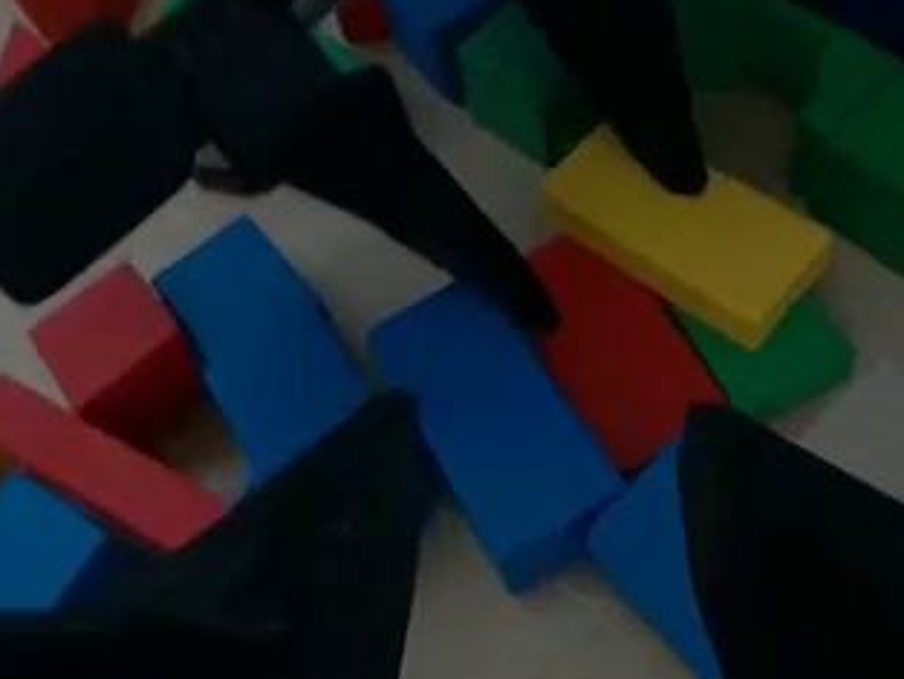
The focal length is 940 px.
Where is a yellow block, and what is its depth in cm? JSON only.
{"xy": [720, 247], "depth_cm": 20.8}
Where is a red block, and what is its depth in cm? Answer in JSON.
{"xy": [111, 342], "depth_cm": 22.1}
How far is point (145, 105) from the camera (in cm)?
13.8
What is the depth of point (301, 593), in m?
0.062
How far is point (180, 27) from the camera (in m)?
0.156
